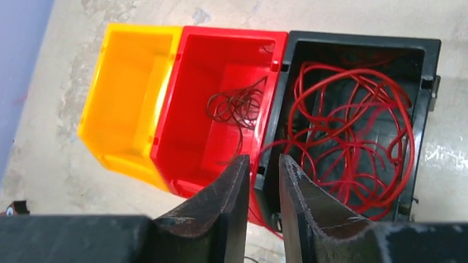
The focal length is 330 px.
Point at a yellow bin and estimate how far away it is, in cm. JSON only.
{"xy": [122, 109], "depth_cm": 41.9}
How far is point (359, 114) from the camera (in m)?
0.306
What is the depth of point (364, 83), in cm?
31.2
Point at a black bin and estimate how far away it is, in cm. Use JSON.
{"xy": [410, 58], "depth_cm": 25.3}
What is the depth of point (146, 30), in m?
0.360
